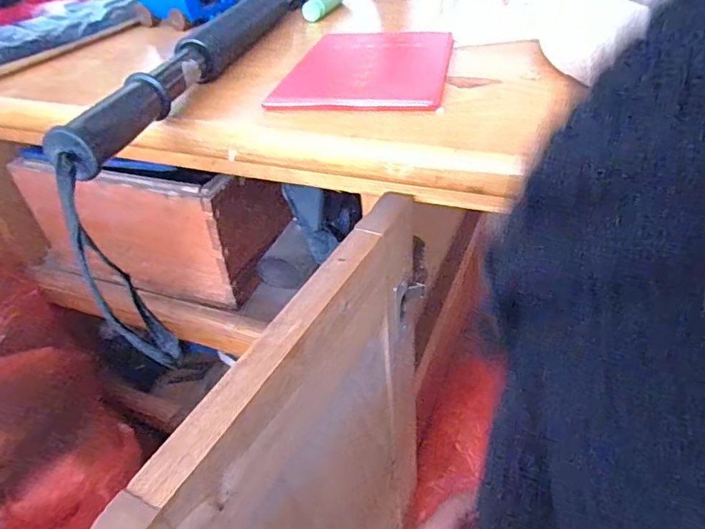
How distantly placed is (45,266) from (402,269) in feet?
1.683

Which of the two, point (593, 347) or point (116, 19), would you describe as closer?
point (593, 347)

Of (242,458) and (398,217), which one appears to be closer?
(242,458)

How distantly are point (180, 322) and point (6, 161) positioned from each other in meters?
0.252

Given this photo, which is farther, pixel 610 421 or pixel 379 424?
pixel 379 424

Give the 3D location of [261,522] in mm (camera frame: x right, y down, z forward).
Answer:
(-52, 148, 277)

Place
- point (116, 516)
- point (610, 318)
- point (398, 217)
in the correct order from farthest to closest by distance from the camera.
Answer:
point (398, 217)
point (610, 318)
point (116, 516)

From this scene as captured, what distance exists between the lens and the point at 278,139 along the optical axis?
355 millimetres

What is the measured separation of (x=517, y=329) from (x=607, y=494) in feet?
0.303

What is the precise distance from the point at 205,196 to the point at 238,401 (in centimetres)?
30.8

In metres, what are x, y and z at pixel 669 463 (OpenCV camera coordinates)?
(0.146, 0.092, 0.218)

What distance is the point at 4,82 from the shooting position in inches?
17.38

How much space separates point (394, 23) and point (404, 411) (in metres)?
0.517

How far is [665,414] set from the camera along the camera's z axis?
21.7 centimetres

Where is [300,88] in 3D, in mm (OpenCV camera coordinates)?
(-38, -133, 385)

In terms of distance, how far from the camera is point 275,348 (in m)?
0.255

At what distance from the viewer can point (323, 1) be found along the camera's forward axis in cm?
56.6

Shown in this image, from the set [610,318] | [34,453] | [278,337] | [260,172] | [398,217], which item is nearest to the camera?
[610,318]

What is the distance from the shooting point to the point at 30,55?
1.519 ft

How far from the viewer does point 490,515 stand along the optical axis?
245mm

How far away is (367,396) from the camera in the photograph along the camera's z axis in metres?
0.396

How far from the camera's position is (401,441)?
0.528 m

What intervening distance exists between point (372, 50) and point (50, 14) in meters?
0.345
